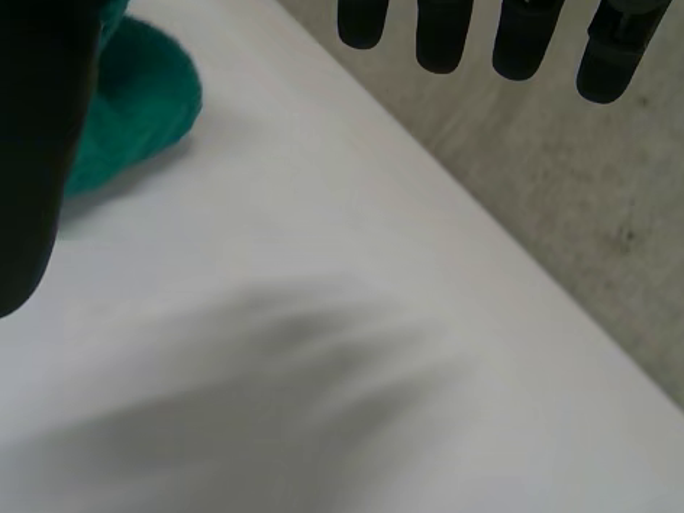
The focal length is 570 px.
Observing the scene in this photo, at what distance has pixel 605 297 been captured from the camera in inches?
20.88

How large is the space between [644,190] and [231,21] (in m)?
0.42

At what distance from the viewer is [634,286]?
515mm

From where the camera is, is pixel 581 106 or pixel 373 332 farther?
pixel 581 106

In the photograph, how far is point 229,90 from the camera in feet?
1.39

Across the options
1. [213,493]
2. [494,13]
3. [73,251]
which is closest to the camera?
[213,493]

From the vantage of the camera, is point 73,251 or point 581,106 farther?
point 581,106

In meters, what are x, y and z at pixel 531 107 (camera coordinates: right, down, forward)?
(0.185, -0.145, 0.563)

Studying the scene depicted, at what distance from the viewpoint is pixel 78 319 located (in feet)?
0.64

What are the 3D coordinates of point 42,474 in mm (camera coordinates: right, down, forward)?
(-81, 59, 152)

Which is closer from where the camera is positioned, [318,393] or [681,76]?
[318,393]

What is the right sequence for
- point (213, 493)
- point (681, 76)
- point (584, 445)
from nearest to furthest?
point (213, 493)
point (584, 445)
point (681, 76)

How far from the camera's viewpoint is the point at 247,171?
0.34 meters

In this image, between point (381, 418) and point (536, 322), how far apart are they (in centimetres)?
23.7

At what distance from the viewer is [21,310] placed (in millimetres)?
186

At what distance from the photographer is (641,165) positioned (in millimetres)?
506

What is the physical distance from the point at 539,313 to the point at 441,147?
239 millimetres

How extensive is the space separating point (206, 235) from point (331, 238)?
90 mm

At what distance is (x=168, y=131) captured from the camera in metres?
0.28

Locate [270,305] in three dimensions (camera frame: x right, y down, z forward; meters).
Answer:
(-0.033, 0.022, 0.260)

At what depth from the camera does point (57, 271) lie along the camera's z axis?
0.678 feet

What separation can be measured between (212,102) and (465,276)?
219mm
